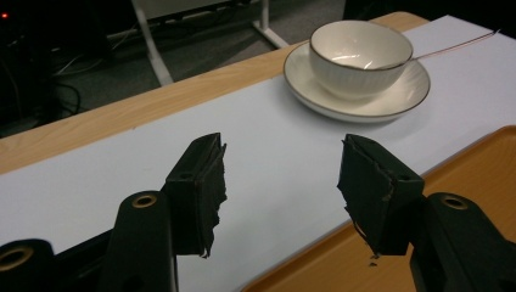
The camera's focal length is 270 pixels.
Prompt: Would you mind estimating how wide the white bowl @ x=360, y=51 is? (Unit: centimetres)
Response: 11.0 centimetres

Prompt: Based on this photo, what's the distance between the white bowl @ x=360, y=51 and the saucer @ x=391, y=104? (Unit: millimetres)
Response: 82 millimetres

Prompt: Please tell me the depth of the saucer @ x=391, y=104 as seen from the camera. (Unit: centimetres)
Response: 32.5 centimetres

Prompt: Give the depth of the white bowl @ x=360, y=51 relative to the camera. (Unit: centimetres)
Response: 34.8 centimetres

